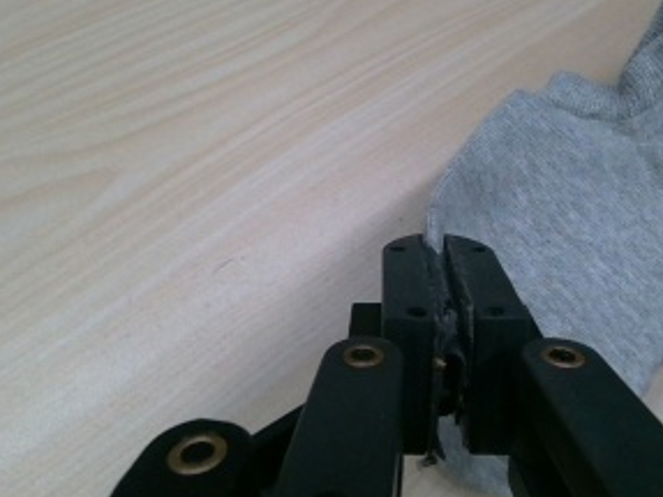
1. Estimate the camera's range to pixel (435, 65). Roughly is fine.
about 0.24 meters
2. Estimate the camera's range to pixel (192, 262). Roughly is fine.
about 0.18 meters
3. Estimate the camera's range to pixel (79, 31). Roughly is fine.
about 0.24 meters
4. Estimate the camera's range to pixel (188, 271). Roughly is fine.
about 0.18 meters
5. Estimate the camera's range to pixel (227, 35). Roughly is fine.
about 0.24 meters
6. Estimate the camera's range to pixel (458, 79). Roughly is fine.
about 0.23 meters
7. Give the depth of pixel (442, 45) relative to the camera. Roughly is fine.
about 0.25 meters
